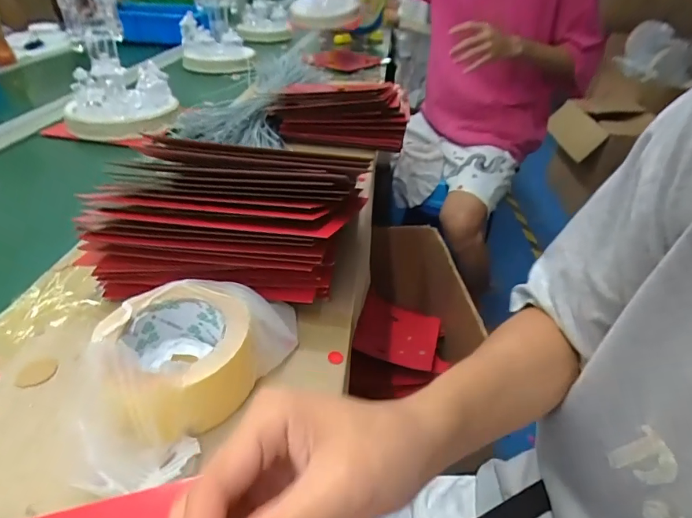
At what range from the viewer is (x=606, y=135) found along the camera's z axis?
185.7 centimetres

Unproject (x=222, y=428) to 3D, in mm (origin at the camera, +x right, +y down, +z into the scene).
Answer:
(-94, 129, 326)

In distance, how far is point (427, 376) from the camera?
90.6 cm

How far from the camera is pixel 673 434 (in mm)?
238

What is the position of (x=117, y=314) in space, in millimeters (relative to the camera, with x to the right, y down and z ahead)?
(-179, 43, 335)

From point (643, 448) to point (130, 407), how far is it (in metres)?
0.326

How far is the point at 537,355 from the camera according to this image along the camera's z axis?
0.302m

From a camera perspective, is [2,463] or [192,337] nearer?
[2,463]

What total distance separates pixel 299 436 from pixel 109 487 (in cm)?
15.0

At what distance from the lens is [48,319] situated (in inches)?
16.16

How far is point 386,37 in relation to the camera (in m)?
2.089

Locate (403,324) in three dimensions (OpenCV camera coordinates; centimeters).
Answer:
(13.7, 15.5, 102.1)

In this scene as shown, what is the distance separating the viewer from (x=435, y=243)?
45.19 inches

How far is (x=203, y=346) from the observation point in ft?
1.249

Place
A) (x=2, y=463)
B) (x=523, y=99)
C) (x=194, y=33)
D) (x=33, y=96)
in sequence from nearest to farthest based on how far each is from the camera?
(x=2, y=463) < (x=523, y=99) < (x=194, y=33) < (x=33, y=96)

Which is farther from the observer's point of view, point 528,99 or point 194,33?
point 194,33

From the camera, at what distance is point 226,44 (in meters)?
1.411

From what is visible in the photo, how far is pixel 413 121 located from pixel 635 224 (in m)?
1.161

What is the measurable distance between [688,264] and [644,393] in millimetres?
86

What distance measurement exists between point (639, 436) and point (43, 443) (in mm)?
401

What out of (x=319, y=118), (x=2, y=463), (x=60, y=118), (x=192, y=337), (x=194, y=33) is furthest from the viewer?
(x=194, y=33)

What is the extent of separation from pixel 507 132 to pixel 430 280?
0.473 m
